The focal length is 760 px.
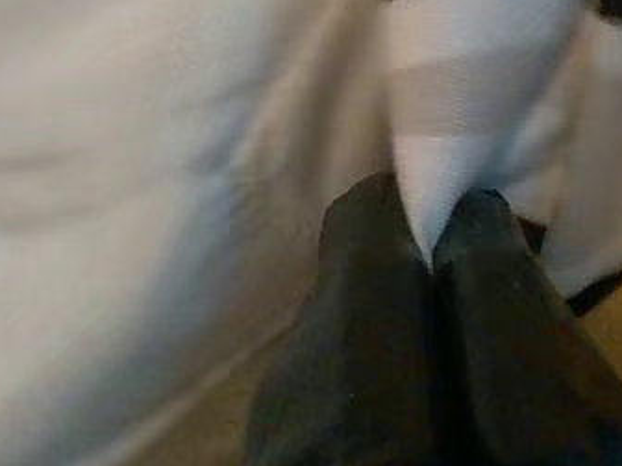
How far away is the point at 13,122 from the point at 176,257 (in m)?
0.026

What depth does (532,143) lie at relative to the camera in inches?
3.26

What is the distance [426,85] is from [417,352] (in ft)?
0.097

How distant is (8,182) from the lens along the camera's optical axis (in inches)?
3.73

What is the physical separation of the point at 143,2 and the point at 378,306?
45 mm

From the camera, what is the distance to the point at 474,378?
6.4cm

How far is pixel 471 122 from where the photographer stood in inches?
3.11

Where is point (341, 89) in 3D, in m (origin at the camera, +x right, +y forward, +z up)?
(0.004, 0.086, 0.017)

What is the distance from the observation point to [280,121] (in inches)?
3.43

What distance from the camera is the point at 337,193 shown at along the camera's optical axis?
0.295 feet

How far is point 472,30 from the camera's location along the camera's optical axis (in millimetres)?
75

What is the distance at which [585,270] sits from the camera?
92mm

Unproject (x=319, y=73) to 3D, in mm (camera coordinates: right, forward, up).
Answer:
(1, 85, 18)

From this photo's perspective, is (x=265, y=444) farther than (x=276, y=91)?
No

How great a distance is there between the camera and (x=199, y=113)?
8.7 centimetres

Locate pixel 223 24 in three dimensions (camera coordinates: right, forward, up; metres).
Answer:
(-0.010, 0.084, 0.024)

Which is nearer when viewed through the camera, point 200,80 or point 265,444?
point 265,444

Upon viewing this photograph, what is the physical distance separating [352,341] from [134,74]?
1.70 inches
